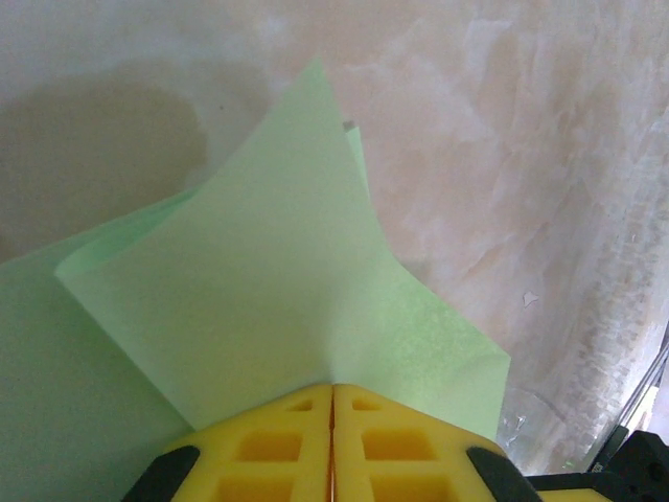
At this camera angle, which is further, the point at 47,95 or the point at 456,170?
the point at 456,170

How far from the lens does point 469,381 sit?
0.134m

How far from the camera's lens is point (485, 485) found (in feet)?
0.179

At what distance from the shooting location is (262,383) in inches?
3.02

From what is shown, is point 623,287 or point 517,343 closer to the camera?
point 517,343

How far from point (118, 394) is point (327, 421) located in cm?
3.4

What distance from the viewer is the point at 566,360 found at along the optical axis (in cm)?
22.5

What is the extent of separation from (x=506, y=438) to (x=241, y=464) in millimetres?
170

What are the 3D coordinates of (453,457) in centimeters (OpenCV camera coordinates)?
(1.9, 3.0, 6.1)

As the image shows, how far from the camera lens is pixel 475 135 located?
0.109 metres

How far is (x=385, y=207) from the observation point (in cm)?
9.1

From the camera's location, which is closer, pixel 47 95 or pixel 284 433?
pixel 47 95

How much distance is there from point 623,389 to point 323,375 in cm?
42.7

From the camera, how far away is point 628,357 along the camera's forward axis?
1.190 feet

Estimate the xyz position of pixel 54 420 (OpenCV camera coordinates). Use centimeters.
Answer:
(-3.8, 2.3, 5.6)

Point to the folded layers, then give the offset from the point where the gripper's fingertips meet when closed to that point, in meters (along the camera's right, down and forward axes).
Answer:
(273, 283), offset (-0.010, -0.029, -0.021)

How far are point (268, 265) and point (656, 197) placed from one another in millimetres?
319

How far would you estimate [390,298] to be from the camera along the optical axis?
96mm
